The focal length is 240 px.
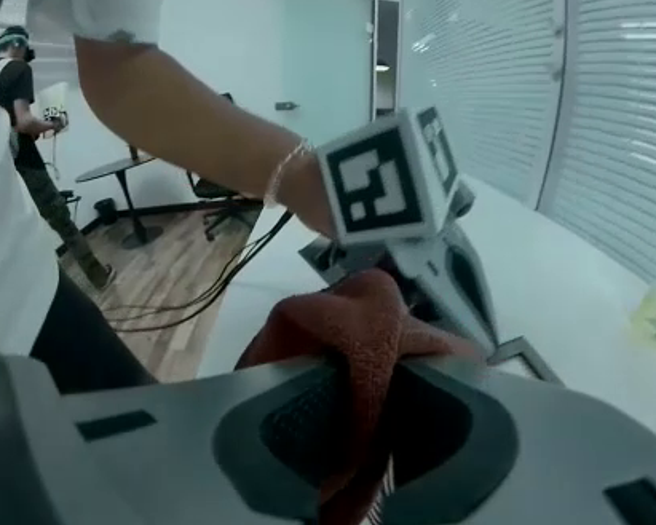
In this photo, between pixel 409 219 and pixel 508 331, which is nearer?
pixel 409 219

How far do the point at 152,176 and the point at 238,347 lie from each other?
9.571 feet

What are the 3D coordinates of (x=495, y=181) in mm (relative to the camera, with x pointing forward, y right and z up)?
(546, 467, 224)

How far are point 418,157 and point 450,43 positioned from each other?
36.13 inches

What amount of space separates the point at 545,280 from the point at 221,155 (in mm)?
409

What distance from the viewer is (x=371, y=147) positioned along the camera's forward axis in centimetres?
12.2

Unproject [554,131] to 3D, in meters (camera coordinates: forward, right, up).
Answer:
(0.311, 0.455, 0.261)

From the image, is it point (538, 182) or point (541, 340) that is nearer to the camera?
point (541, 340)

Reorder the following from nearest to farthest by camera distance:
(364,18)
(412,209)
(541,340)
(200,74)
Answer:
1. (412,209)
2. (541,340)
3. (364,18)
4. (200,74)

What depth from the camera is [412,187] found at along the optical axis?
11.5 centimetres

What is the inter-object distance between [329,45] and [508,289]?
220.8 cm

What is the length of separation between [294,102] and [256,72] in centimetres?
42.2

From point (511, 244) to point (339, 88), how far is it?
2007 millimetres

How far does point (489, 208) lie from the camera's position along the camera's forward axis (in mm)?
452

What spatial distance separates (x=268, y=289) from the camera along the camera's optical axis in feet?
1.023

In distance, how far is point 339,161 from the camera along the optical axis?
139mm

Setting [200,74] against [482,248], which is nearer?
[482,248]

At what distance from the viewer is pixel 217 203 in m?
2.480

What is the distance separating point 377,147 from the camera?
0.120 metres

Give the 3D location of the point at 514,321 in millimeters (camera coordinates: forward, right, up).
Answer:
(215, 201, -71)

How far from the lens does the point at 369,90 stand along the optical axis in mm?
1710

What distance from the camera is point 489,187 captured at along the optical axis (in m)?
0.568

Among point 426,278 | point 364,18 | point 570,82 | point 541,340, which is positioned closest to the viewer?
point 426,278
